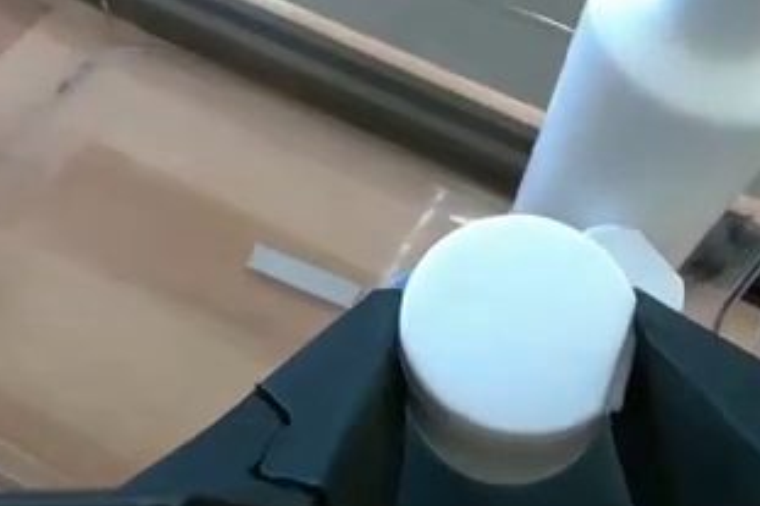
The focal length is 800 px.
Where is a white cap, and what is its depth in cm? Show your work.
Location: (516, 301)
Edges: (496, 483), (528, 216)
Size in the image = sqrt((528 - 496)^2 + (483 - 216)^2) = 269 px
Actual size ≈ 3.2 cm
Depth = focal length * actual size / size in the image = 800 * 3.2 / 269 = 9.5 cm
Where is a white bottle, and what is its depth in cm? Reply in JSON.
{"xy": [697, 64], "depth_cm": 14.3}
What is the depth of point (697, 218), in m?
0.170
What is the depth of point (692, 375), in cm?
8.1
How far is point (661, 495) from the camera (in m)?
0.092
